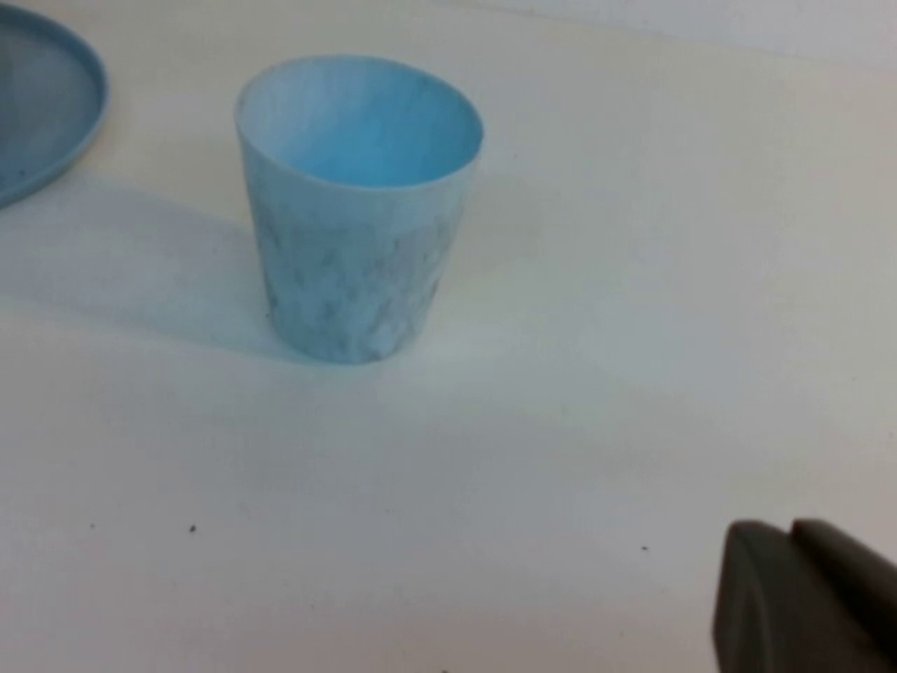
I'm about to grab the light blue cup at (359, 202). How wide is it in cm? 6.6 cm
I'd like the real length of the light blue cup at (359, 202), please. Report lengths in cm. 9.9 cm
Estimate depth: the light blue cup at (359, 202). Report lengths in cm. 23.5 cm
